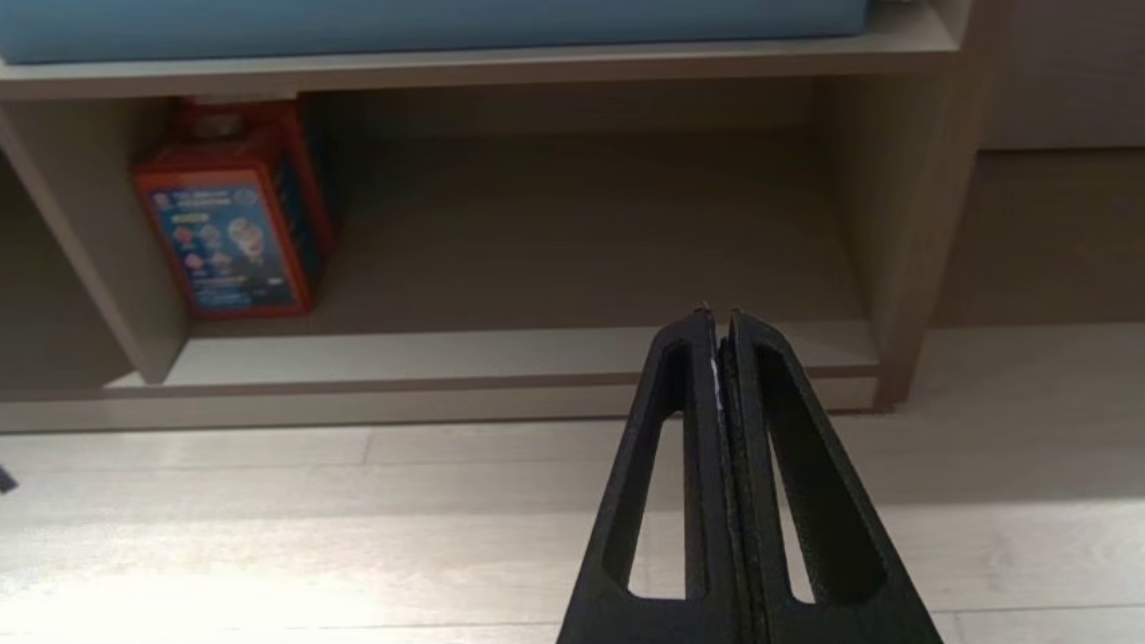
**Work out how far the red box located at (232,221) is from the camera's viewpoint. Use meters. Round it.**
0.91 meters

